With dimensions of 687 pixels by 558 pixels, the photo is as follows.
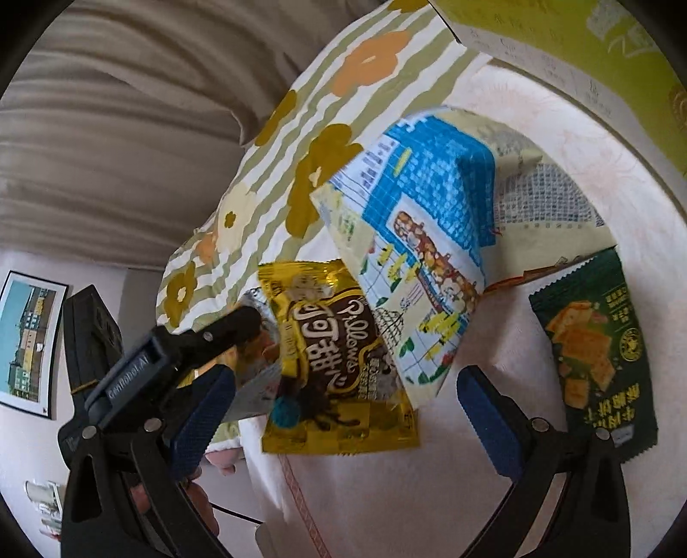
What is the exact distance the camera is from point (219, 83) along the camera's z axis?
75.3 cm

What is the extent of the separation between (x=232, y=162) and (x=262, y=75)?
48.4cm

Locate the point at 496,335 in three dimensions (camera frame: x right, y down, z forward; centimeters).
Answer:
(8.2, 2.2, 12.4)

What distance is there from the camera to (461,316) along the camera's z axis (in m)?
0.090

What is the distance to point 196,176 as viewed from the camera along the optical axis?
1111mm

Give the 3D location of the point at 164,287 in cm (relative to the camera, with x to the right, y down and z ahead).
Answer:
(-92.5, -3.4, 113.0)

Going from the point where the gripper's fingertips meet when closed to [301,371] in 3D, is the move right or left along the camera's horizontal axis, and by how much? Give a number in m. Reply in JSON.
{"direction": "left", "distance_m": 0.023}

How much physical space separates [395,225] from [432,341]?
4.9cm

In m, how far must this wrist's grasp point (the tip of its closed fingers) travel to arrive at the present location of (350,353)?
0.007

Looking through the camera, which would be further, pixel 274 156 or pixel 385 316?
pixel 274 156

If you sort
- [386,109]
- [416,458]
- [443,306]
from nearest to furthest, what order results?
[443,306]
[416,458]
[386,109]

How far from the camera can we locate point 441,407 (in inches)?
5.41

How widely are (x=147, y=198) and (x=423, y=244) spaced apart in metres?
1.539

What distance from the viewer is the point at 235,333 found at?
0.138 m

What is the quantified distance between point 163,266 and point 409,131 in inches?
67.29

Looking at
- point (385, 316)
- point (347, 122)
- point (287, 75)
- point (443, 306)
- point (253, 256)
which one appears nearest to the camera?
point (443, 306)

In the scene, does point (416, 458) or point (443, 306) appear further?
point (416, 458)

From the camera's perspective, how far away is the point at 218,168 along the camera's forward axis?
3.702ft

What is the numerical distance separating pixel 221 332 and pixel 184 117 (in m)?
1.259

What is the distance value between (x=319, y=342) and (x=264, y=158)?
912 mm

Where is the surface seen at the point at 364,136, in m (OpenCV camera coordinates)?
(0.044, -0.347, 0.506)

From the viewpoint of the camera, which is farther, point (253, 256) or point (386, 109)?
point (253, 256)

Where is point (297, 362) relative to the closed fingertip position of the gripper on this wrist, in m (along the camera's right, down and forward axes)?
(-0.024, -0.003, -0.002)

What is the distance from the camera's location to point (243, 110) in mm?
903

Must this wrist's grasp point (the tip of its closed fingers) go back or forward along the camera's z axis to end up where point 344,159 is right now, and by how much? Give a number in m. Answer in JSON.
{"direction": "forward", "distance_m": 0.405}

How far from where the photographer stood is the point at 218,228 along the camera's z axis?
0.968m

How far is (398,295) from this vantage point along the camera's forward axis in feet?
0.365
